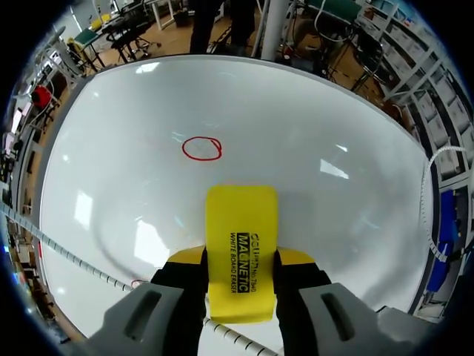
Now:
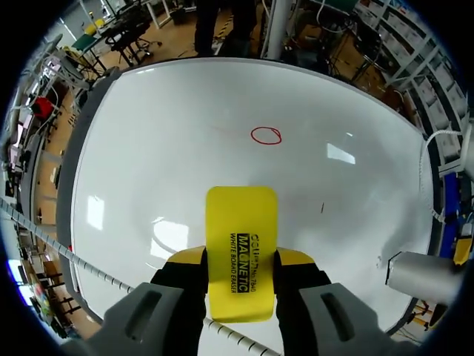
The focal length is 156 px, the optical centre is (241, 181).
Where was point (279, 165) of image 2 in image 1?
hidden
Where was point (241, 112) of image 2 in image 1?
[179, 116]
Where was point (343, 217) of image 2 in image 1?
hidden
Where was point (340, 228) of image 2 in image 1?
hidden
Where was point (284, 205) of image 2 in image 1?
hidden
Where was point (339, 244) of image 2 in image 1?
hidden
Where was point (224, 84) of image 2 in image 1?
[172, 83]
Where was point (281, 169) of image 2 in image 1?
hidden
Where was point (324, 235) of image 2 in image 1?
hidden
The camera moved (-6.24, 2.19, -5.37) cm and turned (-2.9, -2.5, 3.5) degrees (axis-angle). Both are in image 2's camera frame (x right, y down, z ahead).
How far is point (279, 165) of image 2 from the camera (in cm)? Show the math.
In image 1: hidden, so can't triangulate
Estimated depth ≈ 18.3 cm
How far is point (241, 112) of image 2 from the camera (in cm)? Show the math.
In image 1: (179, 116)
Lens distortion: too large to triangulate
Estimated depth ≈ 19.7 cm
